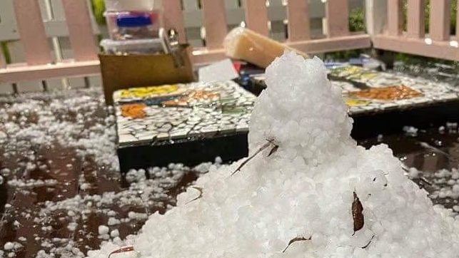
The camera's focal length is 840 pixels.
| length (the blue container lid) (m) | 0.08 |
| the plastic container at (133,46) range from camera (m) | 1.96 |
